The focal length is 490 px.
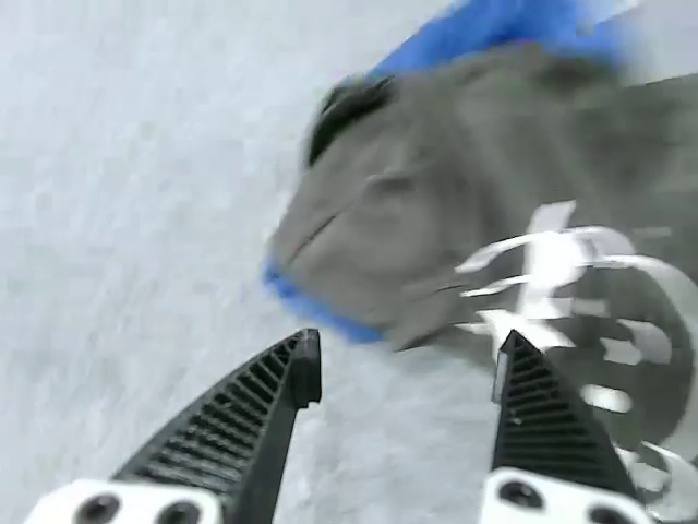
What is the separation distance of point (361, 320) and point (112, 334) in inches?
6.18

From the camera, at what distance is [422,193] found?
0.828ft

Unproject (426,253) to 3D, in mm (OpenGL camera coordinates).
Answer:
(46, 2, -250)

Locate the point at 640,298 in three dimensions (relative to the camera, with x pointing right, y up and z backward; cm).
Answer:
(13.9, -1.9, -22.8)

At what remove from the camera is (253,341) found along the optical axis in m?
0.280

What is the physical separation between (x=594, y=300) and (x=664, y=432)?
0.203 ft

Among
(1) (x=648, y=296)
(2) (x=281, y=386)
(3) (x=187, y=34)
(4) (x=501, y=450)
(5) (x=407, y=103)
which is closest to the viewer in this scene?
(4) (x=501, y=450)

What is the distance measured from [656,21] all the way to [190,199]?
0.289 metres

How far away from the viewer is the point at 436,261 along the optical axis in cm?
25.1

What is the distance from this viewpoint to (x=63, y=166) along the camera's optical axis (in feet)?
1.139

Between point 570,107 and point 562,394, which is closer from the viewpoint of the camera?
point 562,394

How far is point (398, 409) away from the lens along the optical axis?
0.252 meters

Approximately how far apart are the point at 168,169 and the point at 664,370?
0.296m

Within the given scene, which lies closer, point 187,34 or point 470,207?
point 470,207

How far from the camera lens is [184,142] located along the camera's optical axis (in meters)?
0.328

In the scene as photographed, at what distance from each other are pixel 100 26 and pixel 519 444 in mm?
413

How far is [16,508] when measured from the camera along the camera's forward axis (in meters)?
0.289

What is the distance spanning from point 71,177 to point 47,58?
111mm

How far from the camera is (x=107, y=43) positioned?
37.0 centimetres

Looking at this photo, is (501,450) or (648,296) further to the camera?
(648,296)

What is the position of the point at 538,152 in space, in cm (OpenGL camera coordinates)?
(10.1, 5.3, -25.0)

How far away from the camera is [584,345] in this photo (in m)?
0.230

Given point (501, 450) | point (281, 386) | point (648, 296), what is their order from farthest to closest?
point (648, 296) > point (281, 386) > point (501, 450)
